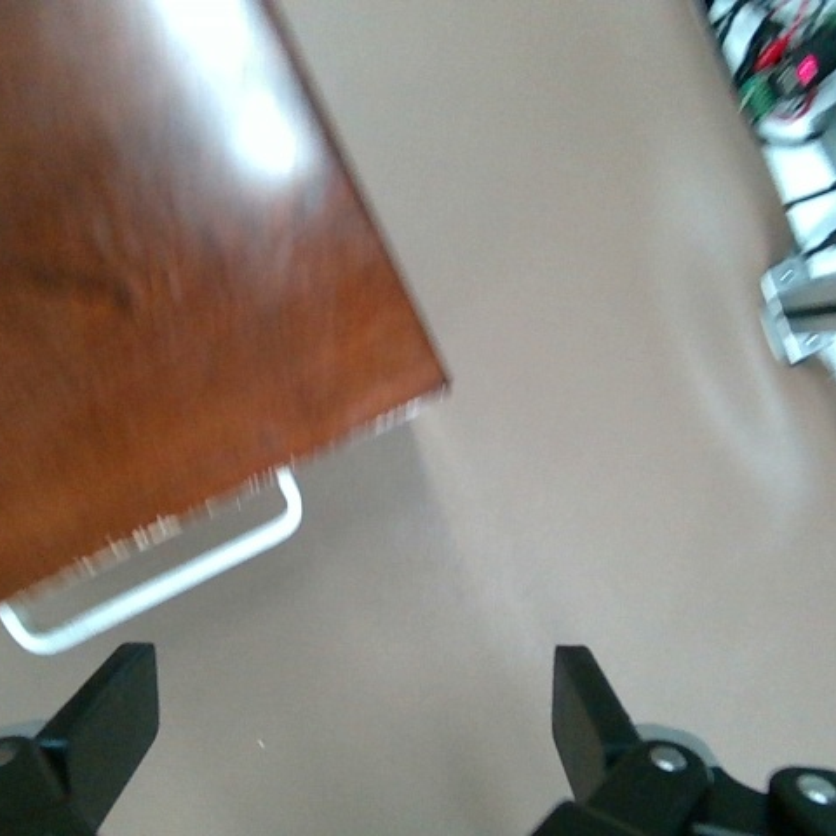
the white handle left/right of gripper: Left.
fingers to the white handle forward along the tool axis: 329 millimetres.
